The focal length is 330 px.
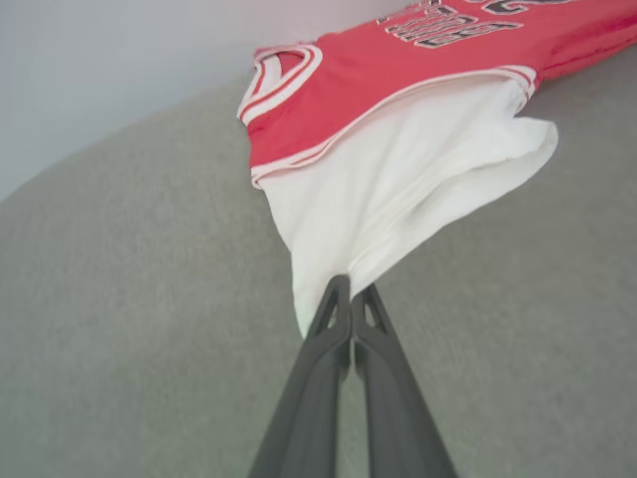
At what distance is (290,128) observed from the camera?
261 mm

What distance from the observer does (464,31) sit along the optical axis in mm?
272

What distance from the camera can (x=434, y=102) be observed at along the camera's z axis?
0.219 m

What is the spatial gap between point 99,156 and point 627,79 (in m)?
0.445

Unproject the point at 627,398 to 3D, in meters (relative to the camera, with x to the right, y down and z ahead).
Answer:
(0.157, 0.082, 0.146)

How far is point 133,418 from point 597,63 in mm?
408

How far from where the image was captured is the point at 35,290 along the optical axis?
266 millimetres

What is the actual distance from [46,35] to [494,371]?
1.648 ft

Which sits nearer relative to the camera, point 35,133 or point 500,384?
point 500,384

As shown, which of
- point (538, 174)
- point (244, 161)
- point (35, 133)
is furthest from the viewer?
point (35, 133)

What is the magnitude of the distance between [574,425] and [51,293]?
348mm

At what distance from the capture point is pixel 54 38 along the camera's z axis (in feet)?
1.146

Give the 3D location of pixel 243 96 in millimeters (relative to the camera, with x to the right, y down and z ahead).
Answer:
(-66, -128, 295)

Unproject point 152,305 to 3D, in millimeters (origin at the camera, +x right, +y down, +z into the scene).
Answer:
(-108, 44, 227)

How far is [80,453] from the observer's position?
0.204 metres

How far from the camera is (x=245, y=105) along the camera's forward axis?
11.29 inches

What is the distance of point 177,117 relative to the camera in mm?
306

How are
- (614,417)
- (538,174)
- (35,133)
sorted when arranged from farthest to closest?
(35,133), (538,174), (614,417)

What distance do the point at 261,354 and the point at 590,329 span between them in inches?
7.21

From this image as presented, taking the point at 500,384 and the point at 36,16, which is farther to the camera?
the point at 36,16

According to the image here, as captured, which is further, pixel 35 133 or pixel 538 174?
pixel 35 133

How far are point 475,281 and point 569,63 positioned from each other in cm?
19.0

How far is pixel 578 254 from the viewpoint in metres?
0.172
